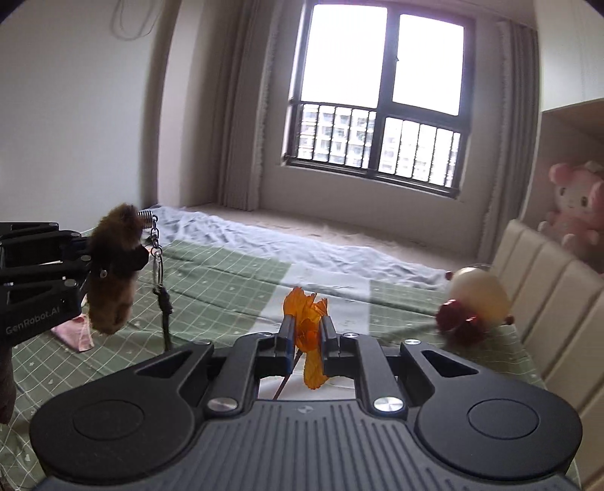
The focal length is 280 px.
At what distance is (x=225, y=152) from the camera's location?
2.136m

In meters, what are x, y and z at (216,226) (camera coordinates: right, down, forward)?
(-0.455, -0.149, 1.366)

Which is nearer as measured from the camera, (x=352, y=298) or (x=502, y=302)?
(x=502, y=302)

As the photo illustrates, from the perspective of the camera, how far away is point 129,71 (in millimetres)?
1145

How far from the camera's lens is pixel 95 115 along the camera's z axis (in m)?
1.064

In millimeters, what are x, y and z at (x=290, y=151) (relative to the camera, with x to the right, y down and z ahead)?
(-126, -840, 2155)

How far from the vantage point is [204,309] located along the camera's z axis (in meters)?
0.737

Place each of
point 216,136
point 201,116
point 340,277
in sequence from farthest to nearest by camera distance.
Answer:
point 216,136 > point 201,116 > point 340,277

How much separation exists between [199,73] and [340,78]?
43.22 inches

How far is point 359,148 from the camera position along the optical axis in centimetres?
200.4

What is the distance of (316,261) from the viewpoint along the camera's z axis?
1132mm

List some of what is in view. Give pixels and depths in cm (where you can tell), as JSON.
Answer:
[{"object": "bed", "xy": [234, 279], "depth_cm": 90.7}, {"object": "orange fabric flower", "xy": [307, 321]}]

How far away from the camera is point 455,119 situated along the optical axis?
5.505 ft

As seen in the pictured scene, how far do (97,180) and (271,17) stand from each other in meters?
1.802

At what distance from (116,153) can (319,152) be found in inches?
58.21

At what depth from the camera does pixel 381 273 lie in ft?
3.565

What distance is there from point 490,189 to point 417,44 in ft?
4.083

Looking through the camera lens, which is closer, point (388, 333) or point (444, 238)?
point (388, 333)
